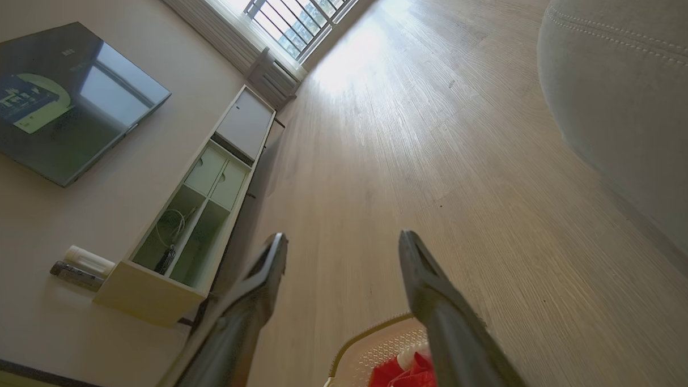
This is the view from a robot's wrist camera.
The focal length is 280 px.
Q: Which is the far one, the wall-mounted screen at <62, 98> or the point at <258, 171>?
A: point at <258, 171>
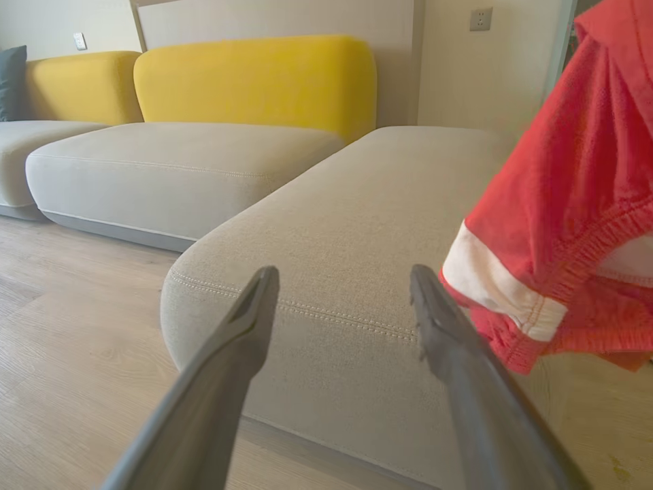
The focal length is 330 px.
Q: Which is the far one, the hanging garment at <614, 171> or the point at <90, 207>?
A: point at <90, 207>
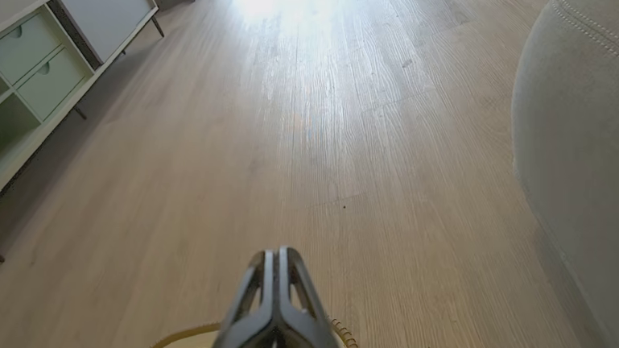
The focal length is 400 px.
Q: Which is the far one, the point at <54, 137> or the point at <163, 127>?
A: point at <54, 137>
